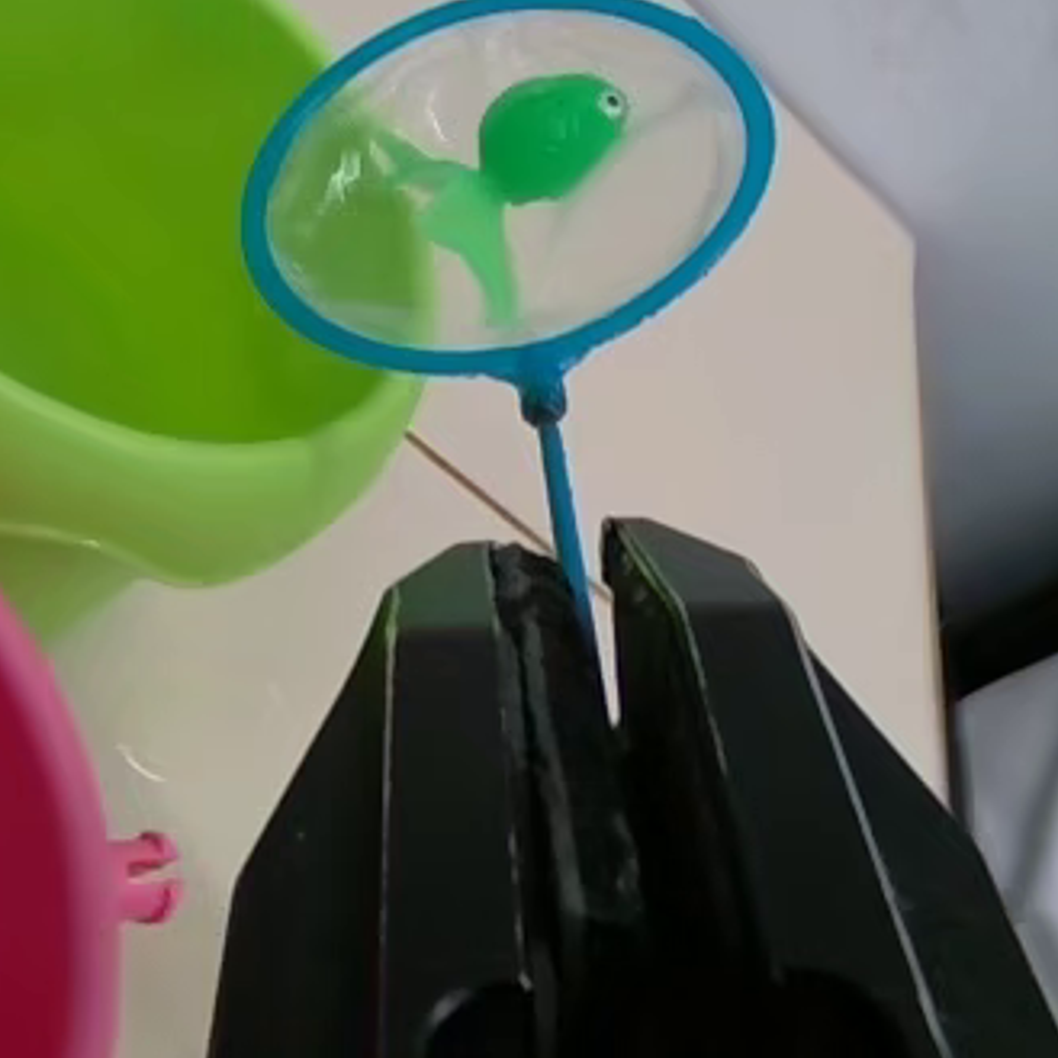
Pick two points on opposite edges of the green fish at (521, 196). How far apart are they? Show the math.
Real size ≈ 2.8 cm
Edge pixels: (428, 238), (605, 160)
Size in the image = √((605 - 428)² + (238 - 160)²) = 193 px
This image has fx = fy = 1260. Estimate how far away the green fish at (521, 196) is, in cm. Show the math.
Depth = focal length × real size / size in the image = 1260 × 2.8 / 193 = 18.3 cm
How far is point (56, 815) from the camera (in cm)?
12.9
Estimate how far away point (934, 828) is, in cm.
6.3
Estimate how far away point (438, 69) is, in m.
0.20
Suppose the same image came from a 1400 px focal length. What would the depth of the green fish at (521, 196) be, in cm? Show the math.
Depth = focal length × real size / size in the image = 1400 × 2.8 / 193 = 20.3 cm
